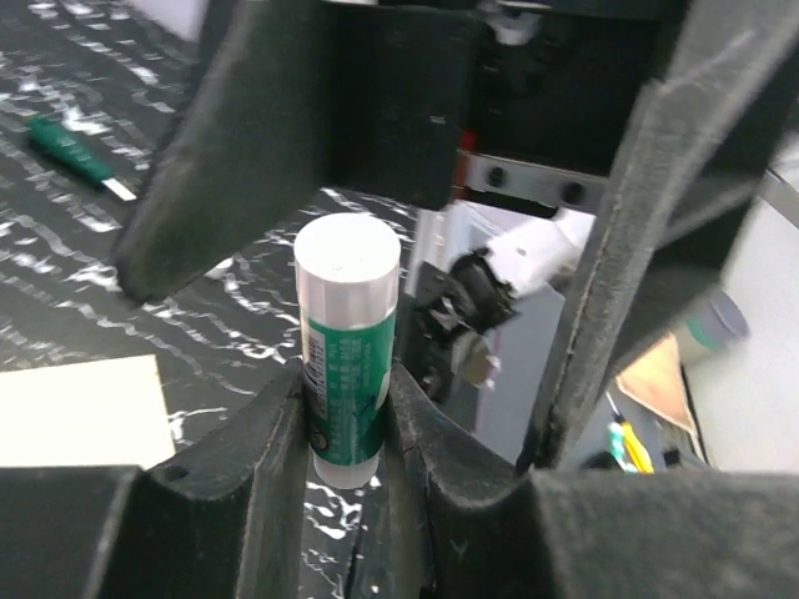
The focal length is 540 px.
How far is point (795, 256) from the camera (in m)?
2.483
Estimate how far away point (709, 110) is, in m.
0.076
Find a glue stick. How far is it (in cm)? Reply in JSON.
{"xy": [347, 246], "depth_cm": 9.7}
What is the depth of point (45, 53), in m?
0.586
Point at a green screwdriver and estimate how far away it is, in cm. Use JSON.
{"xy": [54, 140], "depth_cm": 51.1}
